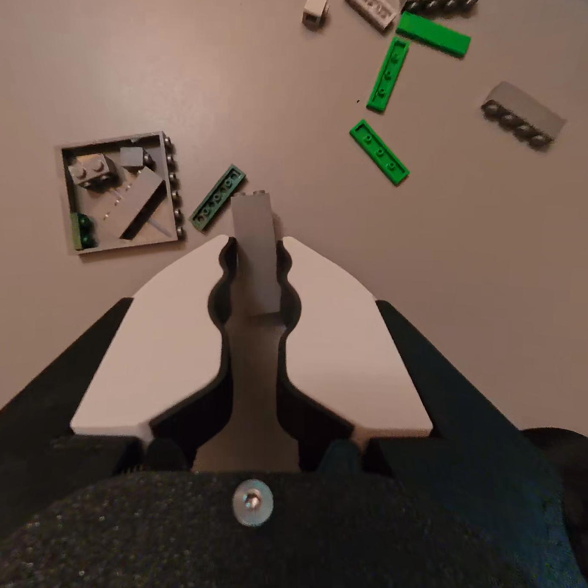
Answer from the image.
**Question:** Compute the depth of the spot at pixel (297,28) in camera coordinates. Reply in plain English.
**Answer:** That's 147 mm.

**Question:** Looking at this photo, what's the depth of the spot at pixel (431,149)? Reply in plain English.
**Answer:** The camera is 158 mm from the spot at pixel (431,149).

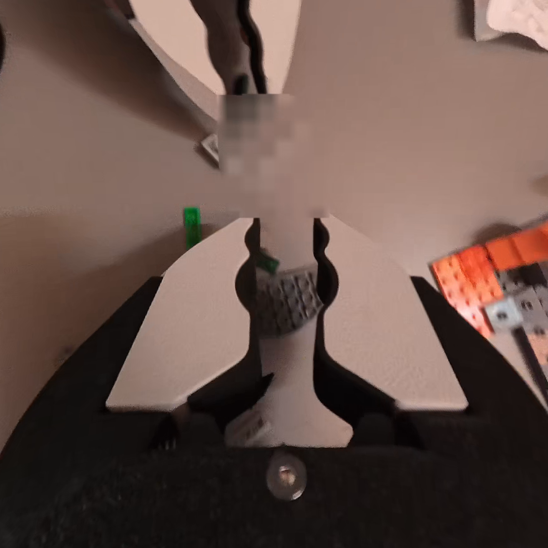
**Question:** Compute the depth of the spot at pixel (537,96) in camera coordinates. Reply in plain English.
**Answer:** That's 198 mm.

**Question:** Looking at this photo, what's the depth of the spot at pixel (154,64)? Reply in plain English.
**Answer:** The camera is 188 mm from the spot at pixel (154,64).

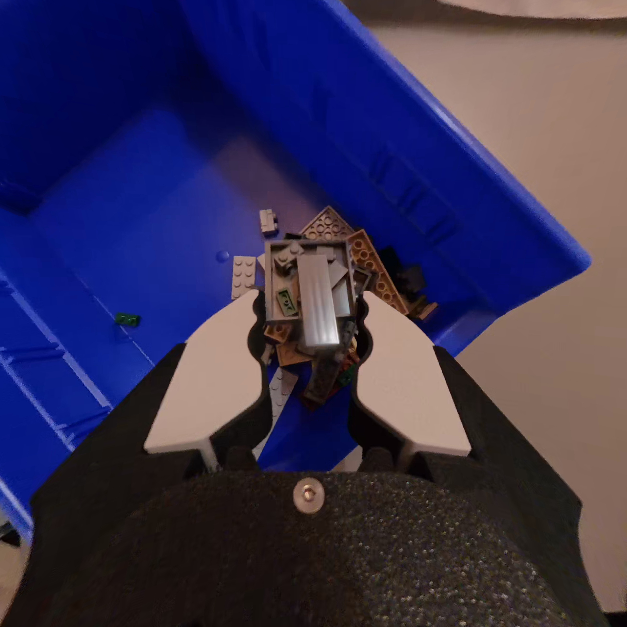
**Question:** Compute the depth of the spot at pixel (610,471) in camera coordinates. Reply in plain English.
**Answer:** That's 186 mm.

**Question:** Looking at this photo, what's the depth of the spot at pixel (507,442)? Reply in plain English.
**Answer:** The camera is 63 mm from the spot at pixel (507,442).

